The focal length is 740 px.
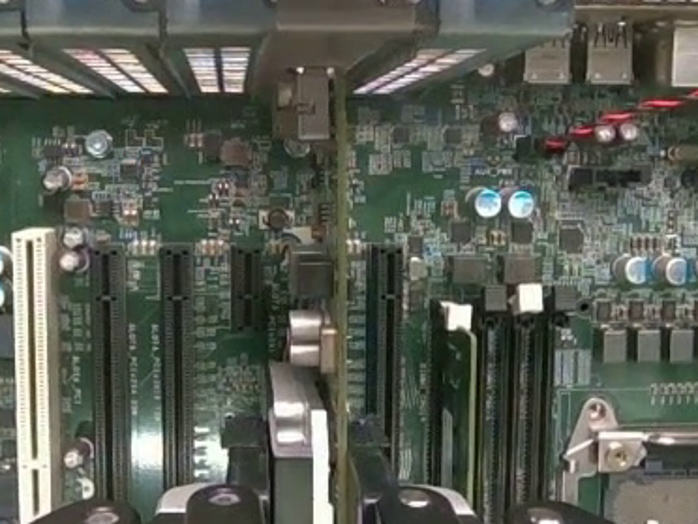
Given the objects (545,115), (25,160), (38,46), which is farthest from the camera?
(545,115)

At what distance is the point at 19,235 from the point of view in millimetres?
195

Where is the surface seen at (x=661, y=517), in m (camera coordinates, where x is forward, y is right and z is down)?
(0.247, 0.096, 0.079)

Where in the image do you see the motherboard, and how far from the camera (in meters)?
(207, 192), 0.215 meters

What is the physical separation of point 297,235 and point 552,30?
120 millimetres

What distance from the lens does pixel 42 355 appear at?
0.663 feet

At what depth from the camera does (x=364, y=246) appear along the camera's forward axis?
0.224m

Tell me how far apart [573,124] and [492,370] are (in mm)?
78

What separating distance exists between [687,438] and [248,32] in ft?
0.654

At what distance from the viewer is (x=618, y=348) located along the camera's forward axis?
0.235m

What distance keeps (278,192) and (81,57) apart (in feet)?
0.327

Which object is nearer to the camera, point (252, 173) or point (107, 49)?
point (107, 49)

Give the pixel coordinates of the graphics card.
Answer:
(299,447)

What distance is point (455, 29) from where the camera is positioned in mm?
111

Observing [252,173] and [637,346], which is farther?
[637,346]

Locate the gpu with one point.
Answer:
(303, 399)

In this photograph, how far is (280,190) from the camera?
0.218m

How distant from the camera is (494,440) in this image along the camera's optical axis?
23.6cm

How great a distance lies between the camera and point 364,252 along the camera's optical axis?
224 mm

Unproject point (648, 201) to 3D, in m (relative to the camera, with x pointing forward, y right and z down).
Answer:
(0.236, 0.090, -0.019)
